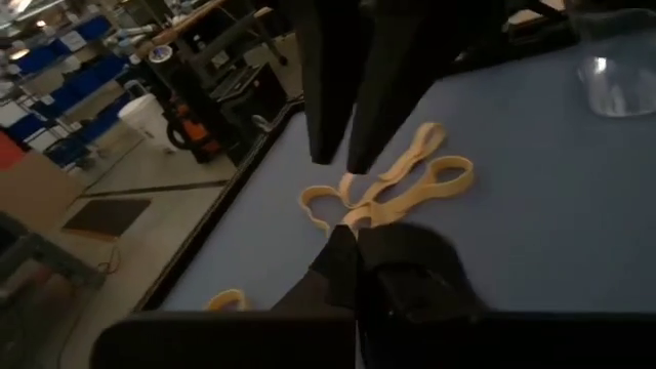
[request] The point at [56, 306] and the point at [231, 240]: distance in feet? No need to be exact.
[reply] 9 ft.
[request] depth of the point at [573, 97]
Give it in feet. No need to be exact.
[reply] 1 ft.
[request] which is nearer, the point at [163, 71] or the point at [547, 48]
[reply] The point at [547, 48].
[request] What depth does the camera see the point at [164, 195] at in feet? No need to be exact.
[reply] 10 ft.
[request] How do the point at [56, 306] and the point at [231, 240] compare, which is closer to the camera?
[reply] The point at [231, 240].
[request] Give the depth of the point at [112, 318] relative to the camera. Give it in feet. No need to be exact.
[reply] 6 ft.
[request] I'd like to know the distance between the point at [164, 195] and the point at [163, 71]. Give it in feet. No need to be exact.
[reply] 5 ft.
